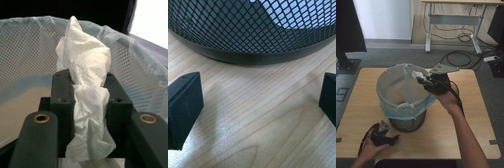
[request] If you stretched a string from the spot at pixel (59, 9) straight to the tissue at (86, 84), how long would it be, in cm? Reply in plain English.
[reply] Around 155.4cm, point to point.
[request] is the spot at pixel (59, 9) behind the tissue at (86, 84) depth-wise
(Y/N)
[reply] Y
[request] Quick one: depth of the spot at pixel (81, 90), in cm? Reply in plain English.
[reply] It's 8.6cm away.
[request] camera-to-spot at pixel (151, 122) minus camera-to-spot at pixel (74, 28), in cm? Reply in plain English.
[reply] Looks like -5.2cm.
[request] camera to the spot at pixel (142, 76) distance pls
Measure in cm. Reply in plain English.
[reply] It's 18.6cm away.
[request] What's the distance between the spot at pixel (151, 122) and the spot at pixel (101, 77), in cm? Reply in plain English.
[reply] I get 3.2cm.
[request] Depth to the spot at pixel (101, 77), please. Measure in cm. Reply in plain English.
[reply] I'd say 9.7cm.
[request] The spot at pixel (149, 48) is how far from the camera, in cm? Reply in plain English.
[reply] Around 187.1cm.
